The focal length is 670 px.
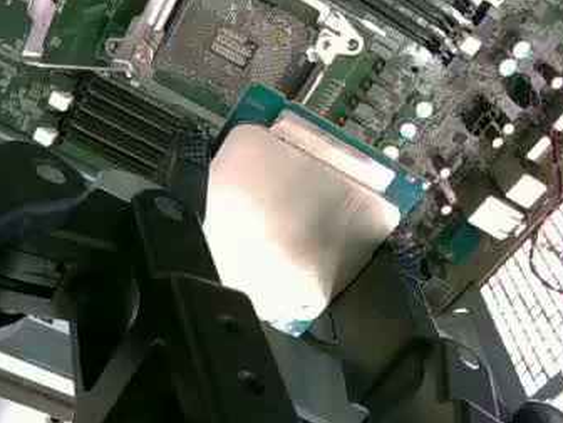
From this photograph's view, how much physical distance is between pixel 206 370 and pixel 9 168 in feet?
0.15

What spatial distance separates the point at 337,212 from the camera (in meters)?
0.14

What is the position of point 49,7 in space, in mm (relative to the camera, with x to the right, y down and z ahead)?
(-87, -76, 249)

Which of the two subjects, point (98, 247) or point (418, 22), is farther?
point (418, 22)

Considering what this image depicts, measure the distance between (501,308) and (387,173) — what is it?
202 mm

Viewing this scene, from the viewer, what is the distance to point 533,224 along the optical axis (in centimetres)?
32.7

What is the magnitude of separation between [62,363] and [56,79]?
0.15m

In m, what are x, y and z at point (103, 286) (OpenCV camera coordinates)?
(-0.029, 0.012, 0.105)

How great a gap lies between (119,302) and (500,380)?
0.767ft

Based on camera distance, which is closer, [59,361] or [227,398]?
[227,398]

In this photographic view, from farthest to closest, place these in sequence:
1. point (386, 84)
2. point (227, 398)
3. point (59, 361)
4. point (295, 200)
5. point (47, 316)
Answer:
point (386, 84), point (59, 361), point (295, 200), point (47, 316), point (227, 398)

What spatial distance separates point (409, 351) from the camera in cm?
12.8

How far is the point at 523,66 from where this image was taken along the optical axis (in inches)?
12.67

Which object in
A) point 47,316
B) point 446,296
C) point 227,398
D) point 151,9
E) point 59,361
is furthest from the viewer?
point 446,296

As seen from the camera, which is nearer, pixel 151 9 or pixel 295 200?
pixel 295 200

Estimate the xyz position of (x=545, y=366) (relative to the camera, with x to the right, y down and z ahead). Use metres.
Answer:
(0.109, 0.065, 0.279)

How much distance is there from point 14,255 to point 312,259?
0.07 metres

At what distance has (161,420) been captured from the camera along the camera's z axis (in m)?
0.07

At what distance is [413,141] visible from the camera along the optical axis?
0.34 m

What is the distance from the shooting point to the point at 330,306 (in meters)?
0.16

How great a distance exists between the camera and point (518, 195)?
32.6 cm

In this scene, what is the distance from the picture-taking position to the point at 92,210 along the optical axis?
10.8 cm
